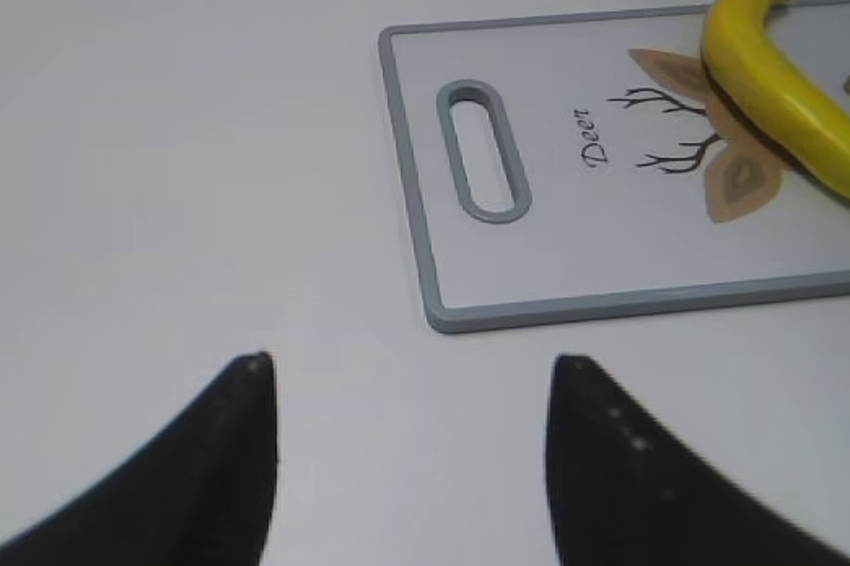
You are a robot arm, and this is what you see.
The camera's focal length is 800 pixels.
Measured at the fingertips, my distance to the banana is 39.4 centimeters.
